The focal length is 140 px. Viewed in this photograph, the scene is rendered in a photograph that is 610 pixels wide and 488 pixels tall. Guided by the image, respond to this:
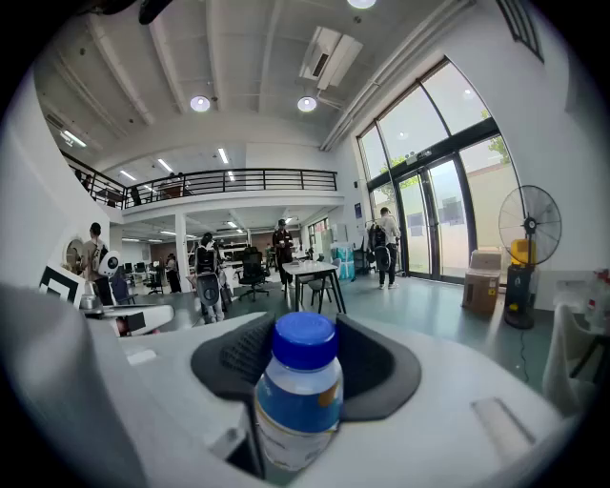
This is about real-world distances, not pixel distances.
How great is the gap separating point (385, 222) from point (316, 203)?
2546 millimetres

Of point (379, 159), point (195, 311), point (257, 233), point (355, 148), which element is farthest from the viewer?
point (257, 233)

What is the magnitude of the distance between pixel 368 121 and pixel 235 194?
4.70 m

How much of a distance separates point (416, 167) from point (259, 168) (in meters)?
4.56

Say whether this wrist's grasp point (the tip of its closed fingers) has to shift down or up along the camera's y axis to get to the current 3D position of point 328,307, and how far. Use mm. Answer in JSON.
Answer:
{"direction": "down", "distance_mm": 1022}

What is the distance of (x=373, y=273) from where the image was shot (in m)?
4.09

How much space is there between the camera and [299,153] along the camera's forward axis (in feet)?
16.31

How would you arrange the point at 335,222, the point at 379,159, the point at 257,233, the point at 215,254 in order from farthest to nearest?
the point at 257,233 > the point at 335,222 > the point at 379,159 > the point at 215,254

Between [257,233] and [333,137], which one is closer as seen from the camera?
[333,137]

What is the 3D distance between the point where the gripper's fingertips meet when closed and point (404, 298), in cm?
277.5

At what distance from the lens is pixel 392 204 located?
3.47m

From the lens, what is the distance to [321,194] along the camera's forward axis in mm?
4769

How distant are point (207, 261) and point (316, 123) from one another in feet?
20.06

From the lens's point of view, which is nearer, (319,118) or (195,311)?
(195,311)

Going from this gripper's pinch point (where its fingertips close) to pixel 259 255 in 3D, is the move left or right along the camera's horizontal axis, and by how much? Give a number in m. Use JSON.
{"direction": "left", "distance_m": 1.101}

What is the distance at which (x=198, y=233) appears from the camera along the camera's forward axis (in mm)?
6291

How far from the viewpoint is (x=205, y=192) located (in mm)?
4176

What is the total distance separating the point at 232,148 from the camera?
482.4 cm

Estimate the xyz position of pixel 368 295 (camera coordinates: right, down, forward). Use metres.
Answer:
(1.219, 1.008, 2.526)

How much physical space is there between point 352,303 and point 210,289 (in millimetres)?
2289

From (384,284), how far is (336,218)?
3321 millimetres

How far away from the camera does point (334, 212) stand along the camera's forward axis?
580.1 centimetres

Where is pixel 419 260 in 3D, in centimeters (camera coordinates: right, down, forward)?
(270.5, 41.2, 283.9)

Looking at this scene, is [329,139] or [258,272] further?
[329,139]

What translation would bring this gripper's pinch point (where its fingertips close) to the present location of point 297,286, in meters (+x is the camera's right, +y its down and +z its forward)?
(-0.075, 0.491, 1.660)

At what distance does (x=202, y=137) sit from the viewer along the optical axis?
12.764 feet

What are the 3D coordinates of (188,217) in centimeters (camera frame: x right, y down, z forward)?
(-457.2, -100.0, 473.7)
